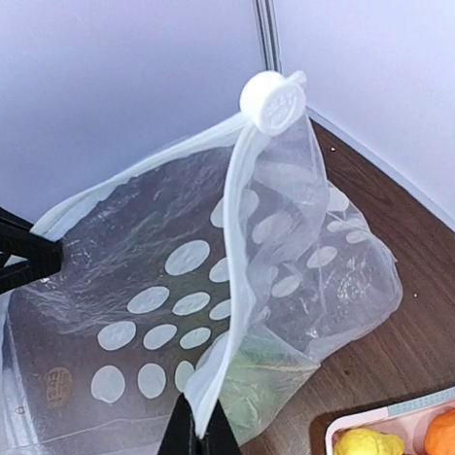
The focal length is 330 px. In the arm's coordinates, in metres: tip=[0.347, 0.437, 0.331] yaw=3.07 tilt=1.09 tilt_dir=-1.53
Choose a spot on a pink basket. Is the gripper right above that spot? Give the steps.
Pink basket: pixel (405, 420)
Going straight down, the gripper lands at: (258, 436)
Offset right in the picture ≈ 0.181 m
Offset up in the picture ≈ -0.012 m (as if seen from straight overhead; perspective puts the point's pixel above the landing spot)
Picture right, in the arm's axes = (cos(yaw), sin(yaw)) = (cos(3.07), sin(3.07)) = (-0.997, 0.072)
Picture up, in the arm's axes = (-sin(yaw), cos(yaw)) = (-0.072, -0.997)
Move = offset right · picture right + offset up · picture up = 0.181 · (-0.997, 0.072) + (-0.012) · (-0.072, -0.997) = (-0.180, 0.025) m
Goal = tip + move = (0.347, 0.437) + (-0.180, 0.025) = (0.167, 0.462) m
Length of the move = √((-0.180)² + 0.025²) = 0.182 m
Lined up (within 0.02 m)? 0.182 ≥ 0.02, so no
